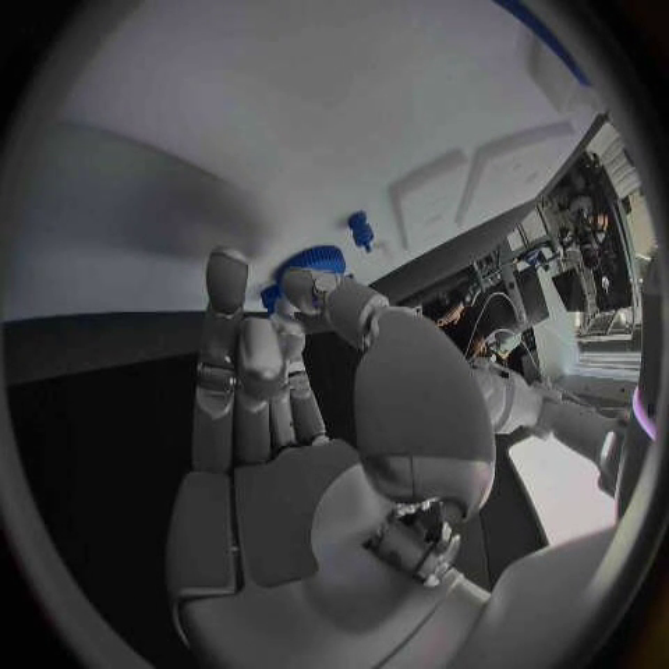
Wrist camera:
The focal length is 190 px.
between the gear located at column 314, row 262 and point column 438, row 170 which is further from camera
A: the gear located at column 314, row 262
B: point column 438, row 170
A
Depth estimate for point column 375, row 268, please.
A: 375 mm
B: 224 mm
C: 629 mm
B
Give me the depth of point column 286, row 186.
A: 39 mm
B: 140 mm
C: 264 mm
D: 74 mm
D
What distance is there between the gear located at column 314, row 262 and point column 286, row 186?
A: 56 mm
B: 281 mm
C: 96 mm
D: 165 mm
A
